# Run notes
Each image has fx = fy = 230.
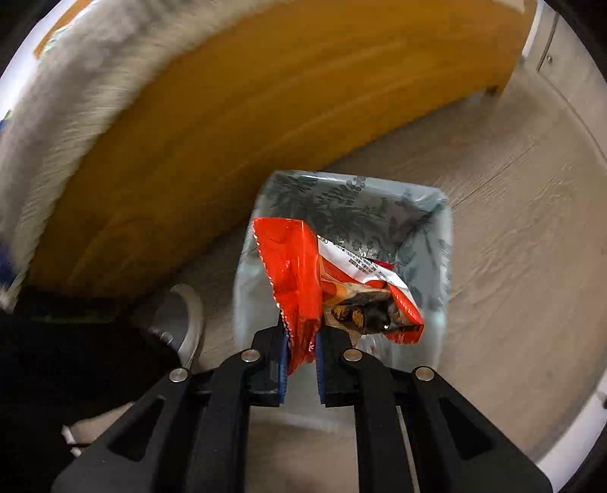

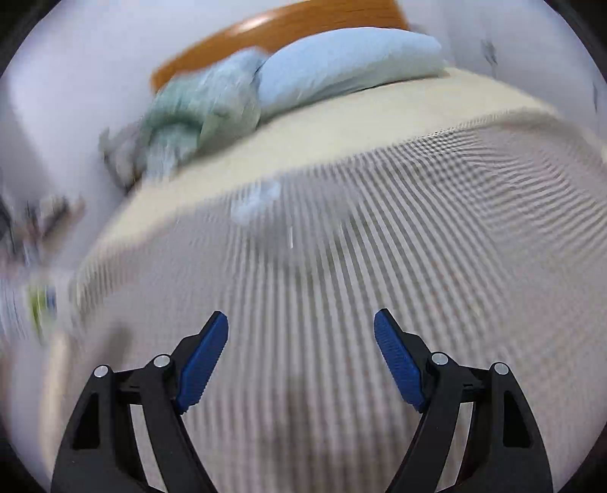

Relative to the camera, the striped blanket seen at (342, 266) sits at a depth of 23.5 cm.
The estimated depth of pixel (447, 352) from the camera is 14.4 cm.
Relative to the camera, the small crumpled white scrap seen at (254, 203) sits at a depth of 37.2 cm.
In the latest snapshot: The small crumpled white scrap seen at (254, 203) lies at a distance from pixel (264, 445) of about 33.5 cm.
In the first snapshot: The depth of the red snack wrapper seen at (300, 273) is 10.3 cm.
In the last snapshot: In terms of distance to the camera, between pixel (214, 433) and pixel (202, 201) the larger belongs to pixel (202, 201).
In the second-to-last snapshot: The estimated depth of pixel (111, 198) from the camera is 18.4 cm.
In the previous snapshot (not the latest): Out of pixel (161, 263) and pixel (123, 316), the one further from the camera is pixel (123, 316).
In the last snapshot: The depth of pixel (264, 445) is 13.6 cm.
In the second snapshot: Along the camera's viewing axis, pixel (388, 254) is 22.5 cm out.
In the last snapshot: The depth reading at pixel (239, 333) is 21.6 cm.
